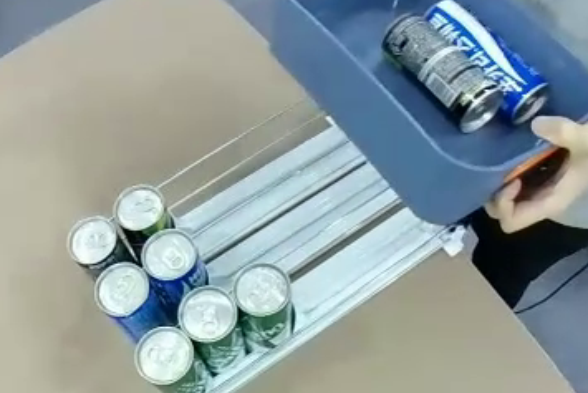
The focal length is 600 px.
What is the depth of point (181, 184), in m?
0.737
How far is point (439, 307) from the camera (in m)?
0.659
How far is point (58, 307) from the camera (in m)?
0.687
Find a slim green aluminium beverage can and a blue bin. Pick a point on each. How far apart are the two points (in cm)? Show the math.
Slim green aluminium beverage can: at (262, 286), depth ≈ 53.1 cm
Blue bin: at (337, 9), depth ≈ 53.9 cm
Offset across the image ≈ 28.0 cm
Depth offset = 53.9 − 53.1 = 0.8 cm
Distance = √(offset across the image² + depth offset²) = √(28.0² + 0.8²) = 28.0 cm
